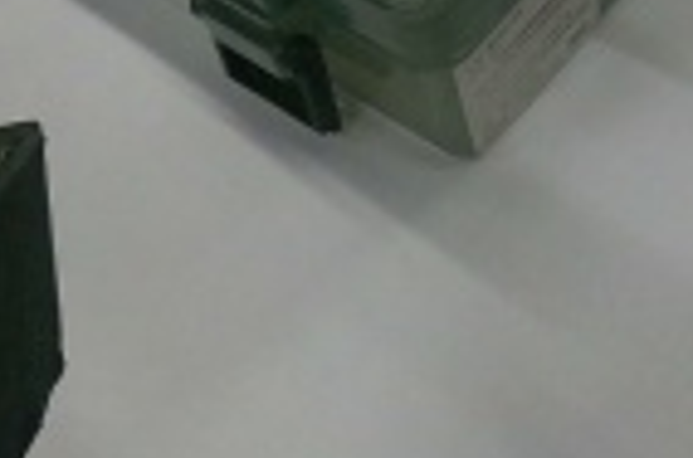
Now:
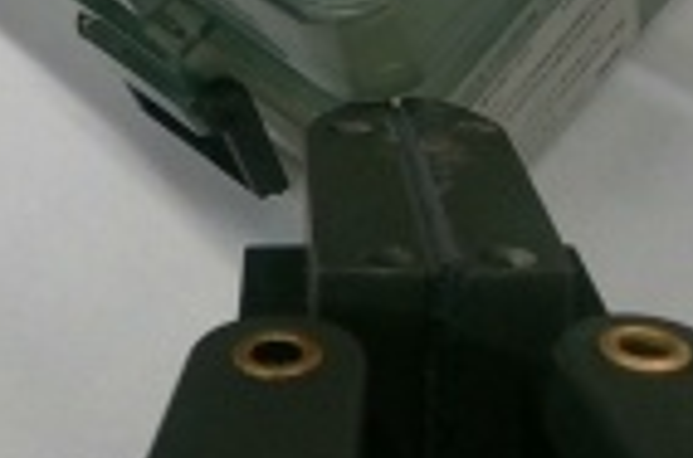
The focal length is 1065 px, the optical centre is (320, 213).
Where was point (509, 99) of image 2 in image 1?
[505, 49]
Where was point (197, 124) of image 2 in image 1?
[281, 70]
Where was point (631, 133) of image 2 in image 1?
[595, 87]
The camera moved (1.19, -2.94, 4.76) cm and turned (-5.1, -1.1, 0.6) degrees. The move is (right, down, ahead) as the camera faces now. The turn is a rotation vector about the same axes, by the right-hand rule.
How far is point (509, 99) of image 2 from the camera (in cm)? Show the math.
Match in image 1: (505, 49)
Lens distortion: small
With the camera's turn undone = (505, 49) rotated by (5.1, 1.1, -0.6) degrees = (527, -53)
Shift in y = -53 - 99 = -152 px
Pixels from centre = -53 - 213 = -266 px
Depth = (focal length * move down - pixels from centre * move ahead) / shift = (1065 * (-2.94) - (-266) * 4.76) / (-152) = (-3131.1 - (-1266.16)) / (-152) = -1864.94 / (-152) = 12.3 cm
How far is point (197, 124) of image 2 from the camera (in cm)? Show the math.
Match in image 1: (281, 70)
Lens distortion: small
With the camera's turn undone = (281, 70) rotated by (5.1, 1.1, -0.6) degrees = (299, -28)
Shift in y = -28 - 124 = -152 px
Pixels from centre = -28 - 213 = -241 px
Depth = (focal length * move down - pixels from centre * move ahead) / shift = (1065 * (-2.94) - (-241) * 4.76) / (-152) = (-3131.1 - (-1147.16)) / (-152) = -1983.94 / (-152) = 13.1 cm
